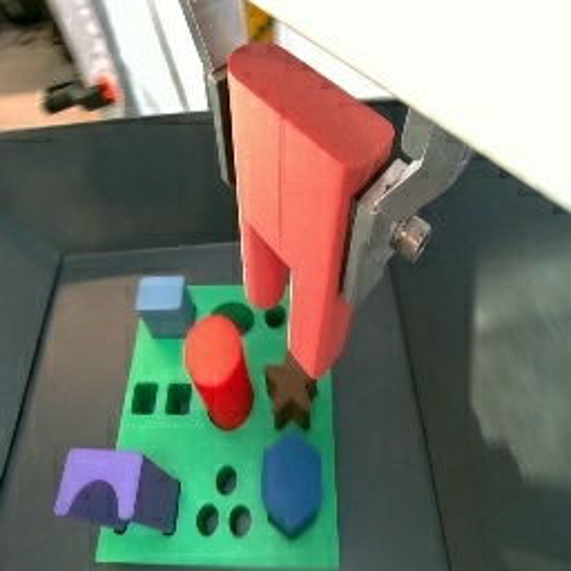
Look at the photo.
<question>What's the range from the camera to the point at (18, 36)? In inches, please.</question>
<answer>41.3 inches</answer>
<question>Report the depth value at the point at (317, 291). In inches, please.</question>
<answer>5.5 inches</answer>
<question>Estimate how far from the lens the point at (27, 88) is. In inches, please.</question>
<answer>37.0 inches</answer>
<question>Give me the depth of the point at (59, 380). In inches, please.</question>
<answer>17.6 inches</answer>
